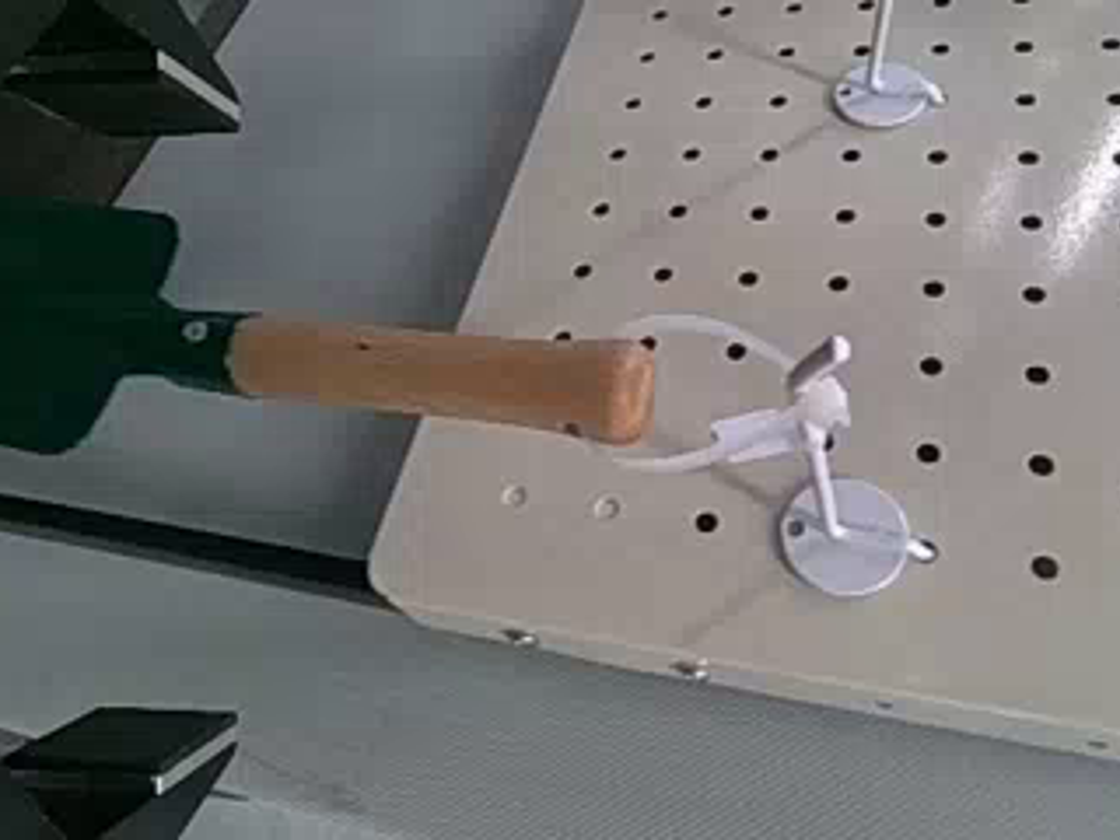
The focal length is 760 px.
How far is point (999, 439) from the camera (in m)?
0.209
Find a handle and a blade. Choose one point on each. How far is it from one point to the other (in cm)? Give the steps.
Handle: at (432, 369), depth ≈ 14.6 cm
Blade: at (64, 334), depth ≈ 16.8 cm
Difference across the image ≈ 8.9 cm
Depth difference = 16.8 - 14.6 = 2.2 cm
Total distance = sqrt(difference across the image^2 + depth difference^2) = sqrt(8.9^2 + 2.2^2) = 9.2 cm
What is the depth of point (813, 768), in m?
0.210
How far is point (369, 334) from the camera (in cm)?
15.3
